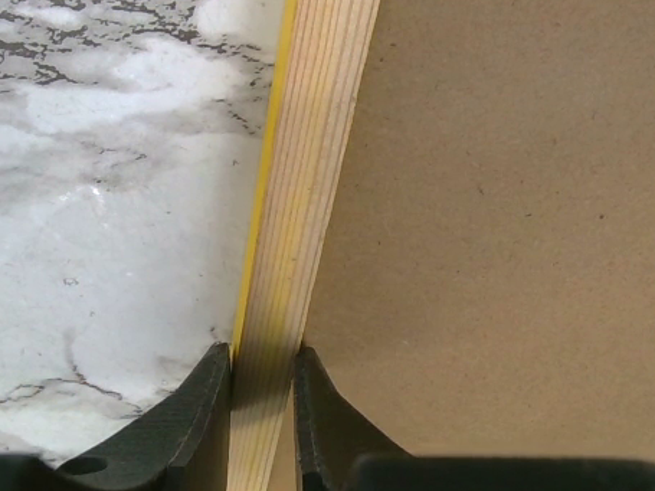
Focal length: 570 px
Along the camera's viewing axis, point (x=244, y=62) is 123 mm out.
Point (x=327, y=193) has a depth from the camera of 119 mm.
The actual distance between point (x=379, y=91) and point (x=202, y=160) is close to 43 mm.
